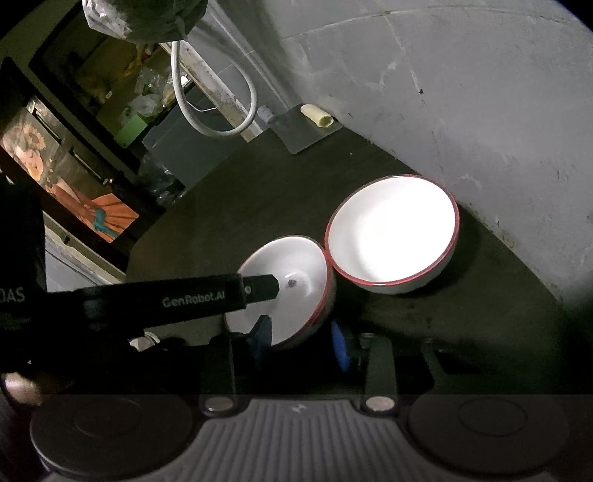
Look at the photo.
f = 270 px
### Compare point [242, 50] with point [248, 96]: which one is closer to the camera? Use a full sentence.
Of point [242, 50] and point [248, 96], the camera is closer to point [242, 50].

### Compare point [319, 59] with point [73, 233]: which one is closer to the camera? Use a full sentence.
Of point [319, 59] and point [73, 233], the camera is closer to point [319, 59].

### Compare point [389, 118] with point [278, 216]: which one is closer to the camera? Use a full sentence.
Of point [389, 118] and point [278, 216], the camera is closer to point [389, 118].

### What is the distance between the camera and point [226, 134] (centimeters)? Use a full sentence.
In camera coordinates, point [226, 134] has a depth of 58.5 cm.

